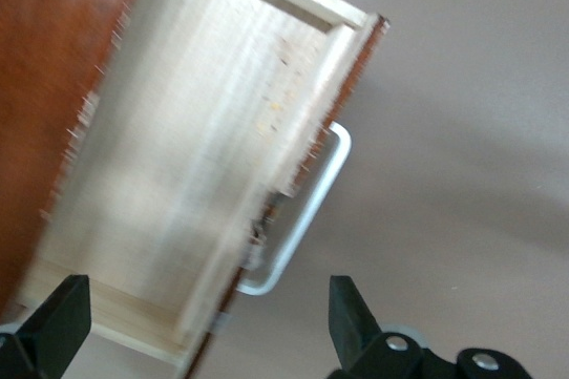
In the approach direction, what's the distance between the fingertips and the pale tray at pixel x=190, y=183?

Around 0.200 metres to go.

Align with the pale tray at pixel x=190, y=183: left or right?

Should be left.

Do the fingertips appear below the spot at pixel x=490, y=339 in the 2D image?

No.

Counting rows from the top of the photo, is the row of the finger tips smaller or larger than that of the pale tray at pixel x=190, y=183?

The row number is larger for the finger tips.

